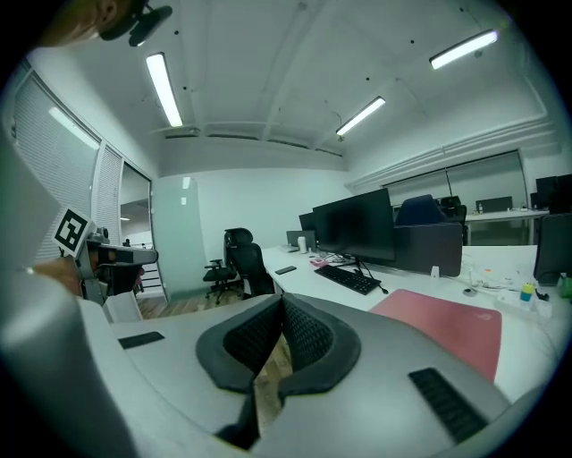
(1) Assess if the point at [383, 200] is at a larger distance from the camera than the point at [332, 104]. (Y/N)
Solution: N
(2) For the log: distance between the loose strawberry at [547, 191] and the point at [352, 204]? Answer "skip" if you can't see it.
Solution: skip
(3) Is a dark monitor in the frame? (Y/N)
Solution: Y
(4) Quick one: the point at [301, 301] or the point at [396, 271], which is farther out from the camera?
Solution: the point at [396, 271]
